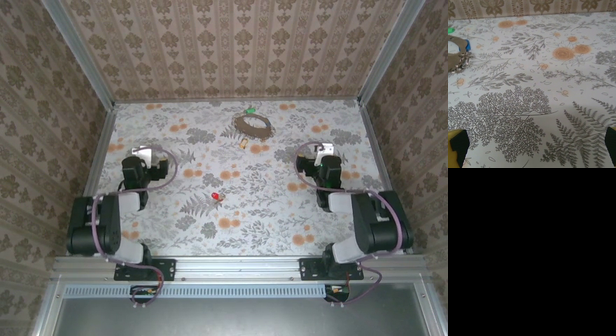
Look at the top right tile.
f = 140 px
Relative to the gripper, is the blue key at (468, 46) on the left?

Yes

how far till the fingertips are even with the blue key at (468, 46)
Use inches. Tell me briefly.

The axial distance from the jaws to the blue key at (468, 46) is 9 in.

